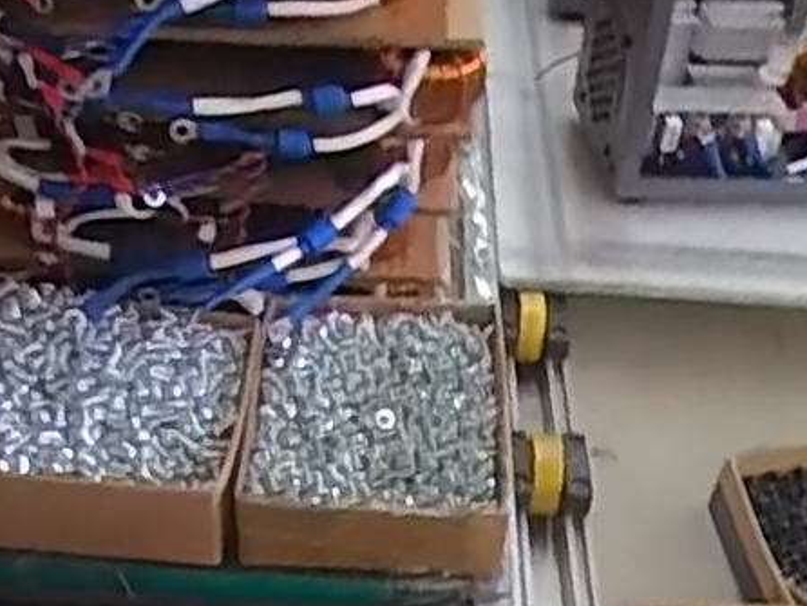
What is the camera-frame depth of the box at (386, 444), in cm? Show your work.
Opposite edges: (240, 456), (507, 456)
Actual size across the view ≈ 14.2 cm
Size in pixels = 507 - 240 = 267 px
Focal length ≈ 1150 px
Distance from the camera = focal length · actual size / size in pixels = 1150 · 14.2 / 267 = 61.2 cm
